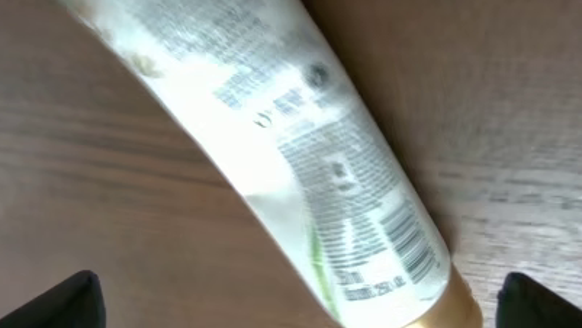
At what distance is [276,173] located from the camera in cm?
16.0

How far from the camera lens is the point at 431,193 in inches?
7.30

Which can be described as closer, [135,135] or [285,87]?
[285,87]

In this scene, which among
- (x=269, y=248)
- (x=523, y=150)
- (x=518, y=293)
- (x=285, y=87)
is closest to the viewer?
(x=518, y=293)

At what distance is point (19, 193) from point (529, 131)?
0.751ft

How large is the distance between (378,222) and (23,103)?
0.527 ft

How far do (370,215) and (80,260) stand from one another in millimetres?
160

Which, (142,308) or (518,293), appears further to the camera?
(142,308)

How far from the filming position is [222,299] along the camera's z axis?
236 millimetres

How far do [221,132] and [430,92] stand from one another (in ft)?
0.247

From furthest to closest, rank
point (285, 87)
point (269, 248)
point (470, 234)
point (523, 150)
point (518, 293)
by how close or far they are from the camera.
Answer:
point (269, 248), point (470, 234), point (523, 150), point (285, 87), point (518, 293)

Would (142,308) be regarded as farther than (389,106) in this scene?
Yes

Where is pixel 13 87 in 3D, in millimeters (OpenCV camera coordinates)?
(-121, -33, 204)

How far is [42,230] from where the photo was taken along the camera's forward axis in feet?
0.789

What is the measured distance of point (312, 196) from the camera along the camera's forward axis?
0.161 metres

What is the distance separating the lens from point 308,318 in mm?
230

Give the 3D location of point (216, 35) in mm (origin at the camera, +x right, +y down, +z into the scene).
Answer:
(-22, -38, 136)

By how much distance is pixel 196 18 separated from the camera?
13.4 centimetres

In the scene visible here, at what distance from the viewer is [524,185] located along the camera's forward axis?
0.577 feet

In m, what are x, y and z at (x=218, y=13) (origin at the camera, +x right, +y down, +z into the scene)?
(-0.021, -0.044, 0.134)

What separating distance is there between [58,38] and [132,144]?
5.2 cm

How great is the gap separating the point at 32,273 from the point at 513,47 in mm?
256

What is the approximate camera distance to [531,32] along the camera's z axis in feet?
0.494
